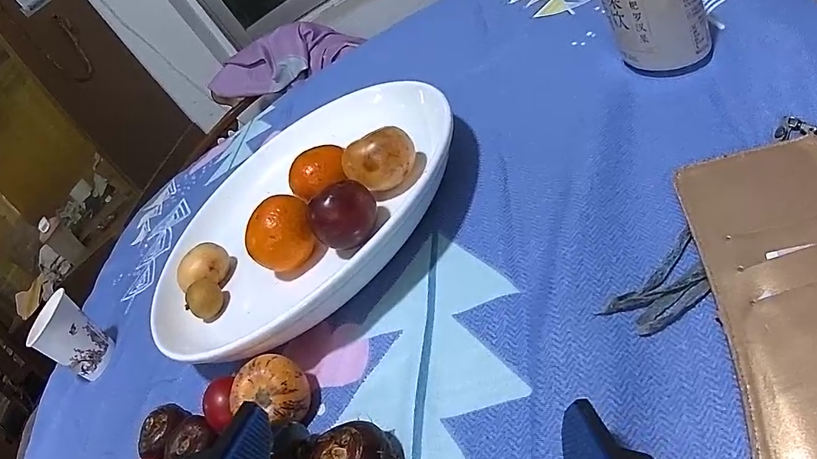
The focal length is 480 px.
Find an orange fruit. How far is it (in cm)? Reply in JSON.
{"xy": [280, 240], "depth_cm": 26.9}
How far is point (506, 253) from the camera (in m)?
0.22
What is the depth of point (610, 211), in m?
0.20
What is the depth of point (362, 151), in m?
0.27
